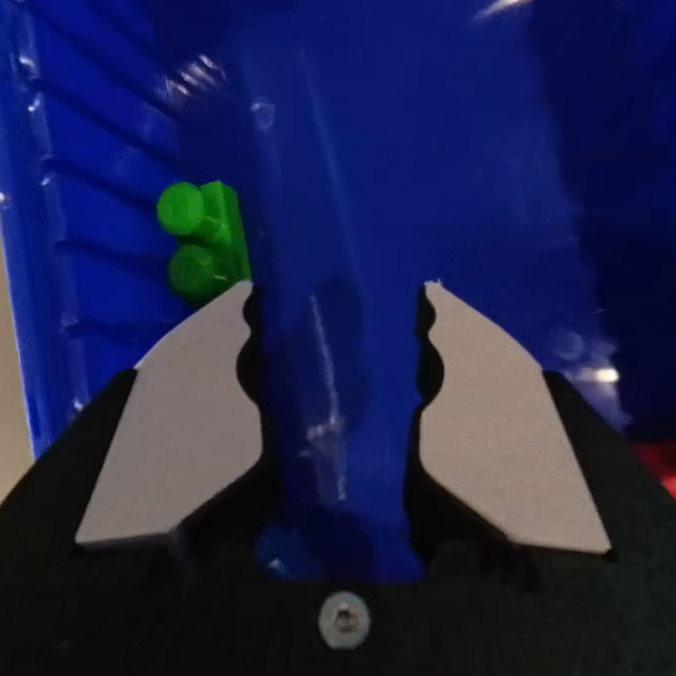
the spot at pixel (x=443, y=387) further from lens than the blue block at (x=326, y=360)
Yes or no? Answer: no
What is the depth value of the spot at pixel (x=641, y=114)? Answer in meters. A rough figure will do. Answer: I'd say 0.19 meters.
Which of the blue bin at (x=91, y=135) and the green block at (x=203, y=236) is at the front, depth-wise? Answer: It's the blue bin.
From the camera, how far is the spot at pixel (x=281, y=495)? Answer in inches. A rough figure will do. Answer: 9 inches or so.
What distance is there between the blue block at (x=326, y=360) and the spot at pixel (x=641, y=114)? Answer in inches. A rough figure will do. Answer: It's about 7 inches.
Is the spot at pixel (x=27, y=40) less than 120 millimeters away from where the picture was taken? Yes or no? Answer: no
